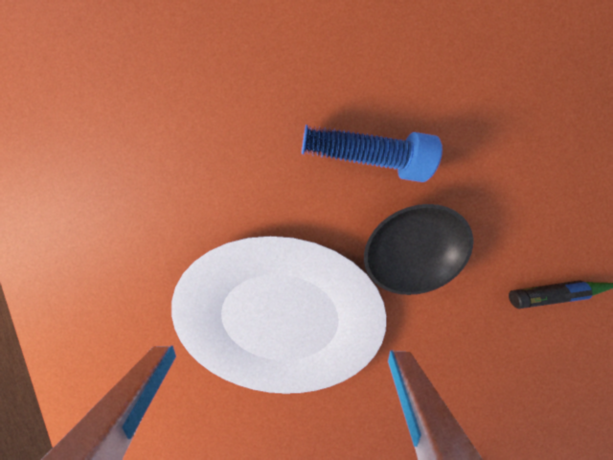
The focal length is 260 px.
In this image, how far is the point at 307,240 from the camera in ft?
0.735

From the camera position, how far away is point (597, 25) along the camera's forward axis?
15.2 centimetres

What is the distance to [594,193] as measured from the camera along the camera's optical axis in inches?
7.81

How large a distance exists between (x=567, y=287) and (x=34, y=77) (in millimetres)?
447

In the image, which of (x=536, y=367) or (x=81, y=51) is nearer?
(x=81, y=51)

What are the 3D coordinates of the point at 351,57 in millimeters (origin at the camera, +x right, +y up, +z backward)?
(28, 110, -163)

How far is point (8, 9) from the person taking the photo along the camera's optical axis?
0.157 m

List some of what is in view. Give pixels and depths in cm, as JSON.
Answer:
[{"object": "bolt", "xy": [379, 150], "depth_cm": 16.6}, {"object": "marker", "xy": [556, 293], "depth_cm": 22.5}, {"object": "bowl", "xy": [419, 249], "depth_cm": 22.1}, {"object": "plate", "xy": [279, 314], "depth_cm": 26.0}]

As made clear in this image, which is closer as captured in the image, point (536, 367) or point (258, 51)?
point (258, 51)

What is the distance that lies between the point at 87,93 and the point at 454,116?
0.254 meters

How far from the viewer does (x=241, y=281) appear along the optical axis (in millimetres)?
241

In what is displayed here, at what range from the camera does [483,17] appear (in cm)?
15.2

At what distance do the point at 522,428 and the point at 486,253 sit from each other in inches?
12.24

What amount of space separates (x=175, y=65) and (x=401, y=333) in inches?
12.05

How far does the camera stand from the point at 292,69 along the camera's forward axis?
6.57 inches

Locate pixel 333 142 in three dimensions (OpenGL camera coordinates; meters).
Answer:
(0.018, 0.057, -0.165)

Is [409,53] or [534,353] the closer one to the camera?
[409,53]

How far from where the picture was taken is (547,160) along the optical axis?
188mm
